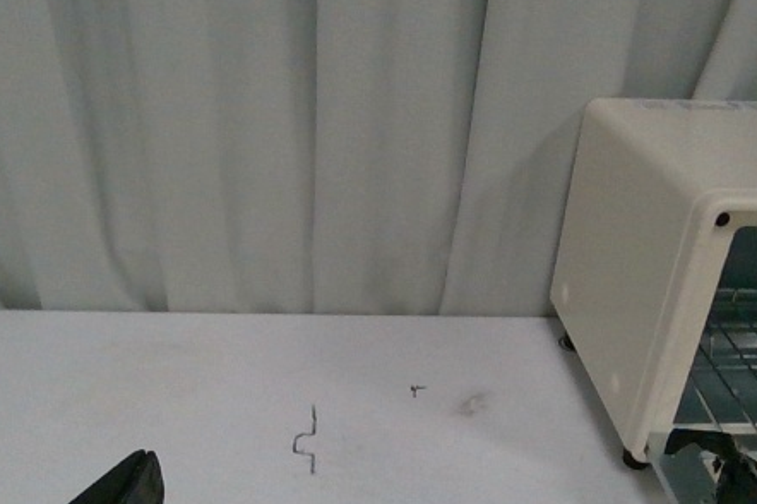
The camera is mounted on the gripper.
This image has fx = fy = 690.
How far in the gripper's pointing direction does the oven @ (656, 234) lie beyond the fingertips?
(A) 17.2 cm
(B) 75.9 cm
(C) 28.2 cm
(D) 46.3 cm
C
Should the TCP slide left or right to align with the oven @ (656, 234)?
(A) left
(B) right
B
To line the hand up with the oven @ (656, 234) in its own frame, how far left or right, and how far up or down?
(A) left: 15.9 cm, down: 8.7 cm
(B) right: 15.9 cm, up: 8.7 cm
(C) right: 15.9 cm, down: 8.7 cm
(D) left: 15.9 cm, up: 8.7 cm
C
